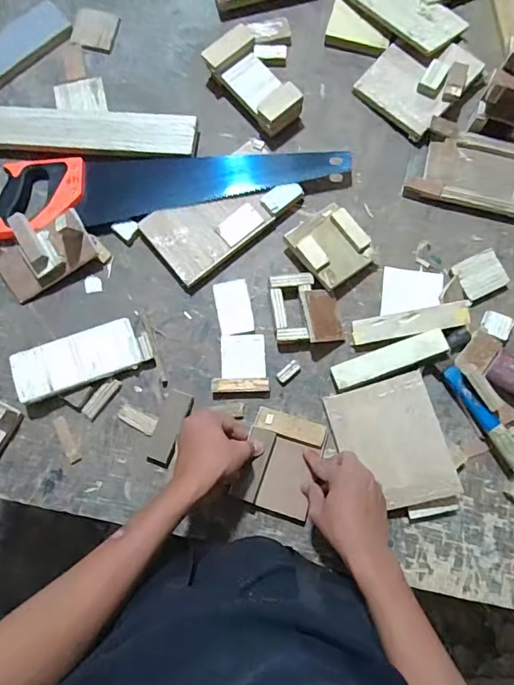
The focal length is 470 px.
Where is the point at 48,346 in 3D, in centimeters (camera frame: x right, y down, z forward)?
(-28.5, 0.5, 64.4)

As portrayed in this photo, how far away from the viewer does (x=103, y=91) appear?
733 millimetres

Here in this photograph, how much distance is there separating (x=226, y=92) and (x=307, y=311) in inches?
14.93

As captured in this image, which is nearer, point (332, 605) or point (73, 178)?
point (332, 605)

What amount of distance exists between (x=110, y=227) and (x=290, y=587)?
531 mm

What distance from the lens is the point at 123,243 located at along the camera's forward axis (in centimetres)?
69.2

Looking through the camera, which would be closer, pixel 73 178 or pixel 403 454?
pixel 403 454

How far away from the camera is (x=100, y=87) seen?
28.80 inches

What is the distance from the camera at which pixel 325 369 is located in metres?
0.66

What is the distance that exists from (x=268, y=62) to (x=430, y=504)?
691 millimetres

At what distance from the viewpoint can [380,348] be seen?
2.100 ft

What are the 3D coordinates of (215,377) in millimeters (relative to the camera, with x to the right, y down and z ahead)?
(-57, 48, 645)

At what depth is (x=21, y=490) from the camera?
0.64 metres

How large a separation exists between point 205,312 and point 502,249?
44.4 cm

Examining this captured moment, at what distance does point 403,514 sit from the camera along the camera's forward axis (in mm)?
609

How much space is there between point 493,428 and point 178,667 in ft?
1.59

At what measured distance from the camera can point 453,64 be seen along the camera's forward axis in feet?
2.26

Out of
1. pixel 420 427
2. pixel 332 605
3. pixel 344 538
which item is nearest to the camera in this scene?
pixel 332 605

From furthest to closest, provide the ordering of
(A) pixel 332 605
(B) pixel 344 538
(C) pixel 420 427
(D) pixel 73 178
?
(D) pixel 73 178
(C) pixel 420 427
(B) pixel 344 538
(A) pixel 332 605

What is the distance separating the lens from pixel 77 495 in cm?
63.8

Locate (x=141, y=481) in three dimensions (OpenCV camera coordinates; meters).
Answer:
(-0.157, 0.190, 0.639)

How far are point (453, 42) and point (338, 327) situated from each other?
0.48 m
